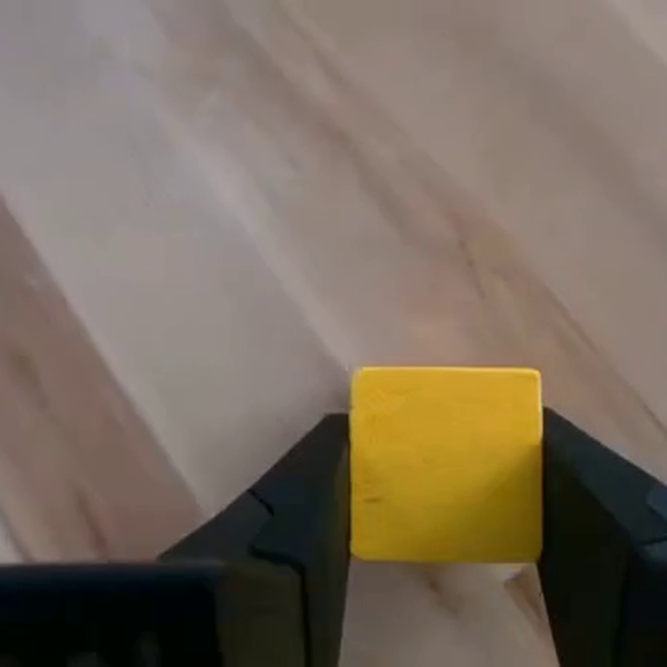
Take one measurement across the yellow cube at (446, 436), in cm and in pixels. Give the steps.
Real size ≈ 2.9 cm
Opposite edges: (446, 369), (446, 560)
Size in the image = 560 - 369 = 191 px
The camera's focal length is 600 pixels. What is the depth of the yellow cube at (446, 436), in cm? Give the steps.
Distance = focal length · real size / size in the image = 600 · 2.9 / 191 = 9.1 cm
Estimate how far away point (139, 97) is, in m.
0.146
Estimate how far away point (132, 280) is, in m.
0.141
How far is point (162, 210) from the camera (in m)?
0.142
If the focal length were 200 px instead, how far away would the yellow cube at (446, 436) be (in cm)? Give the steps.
Distance = focal length · real size / size in the image = 200 · 2.9 / 191 = 3.0 cm
